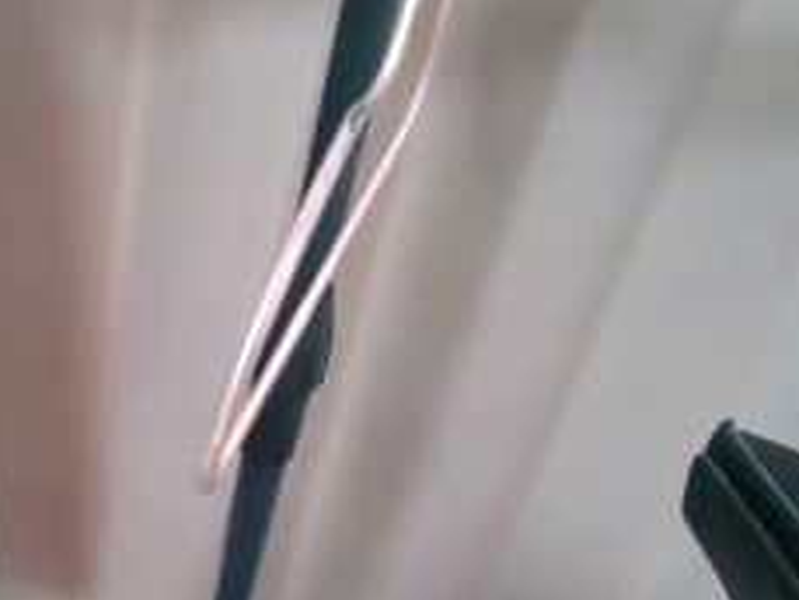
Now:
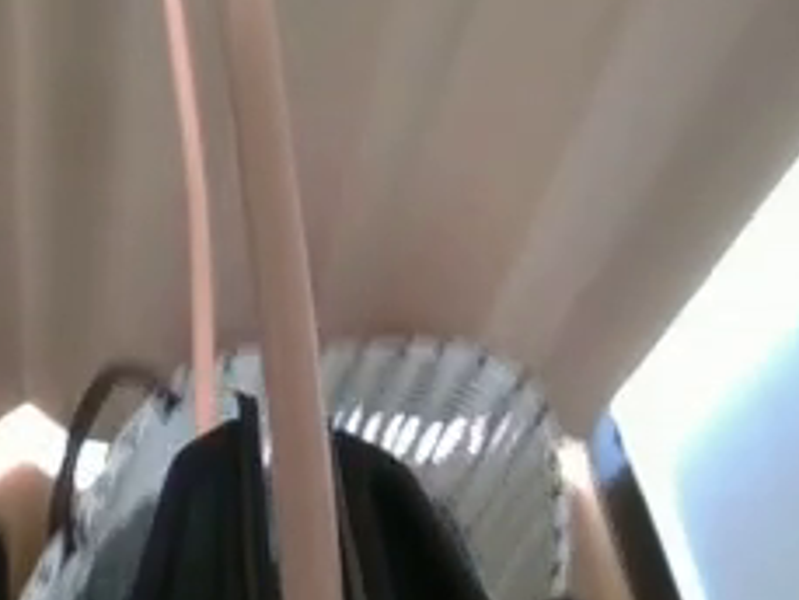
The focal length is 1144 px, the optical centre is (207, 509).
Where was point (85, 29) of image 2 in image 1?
[420, 378]
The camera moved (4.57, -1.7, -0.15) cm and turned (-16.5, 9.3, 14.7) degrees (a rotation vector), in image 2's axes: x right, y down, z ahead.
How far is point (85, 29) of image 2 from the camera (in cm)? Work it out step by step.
In image 1: (420, 378)
Lens distortion: small
Without the rotation = (420, 378) rotated by (16.5, -9.3, -14.7) degrees = (155, 0)
Parallax in x = 155 − 85 = 70 px
Pixels from centre = 155 − 207 = -52 px
Depth = (focal length × move right − pixels from centre × move ahead) ÷ parallax = (1144 × 4.57 − (-52) × (-0.15)) ÷ 70 = (5228.08 − 7.8) ÷ 70 = 5220.28 ÷ 70 = 74.6 cm
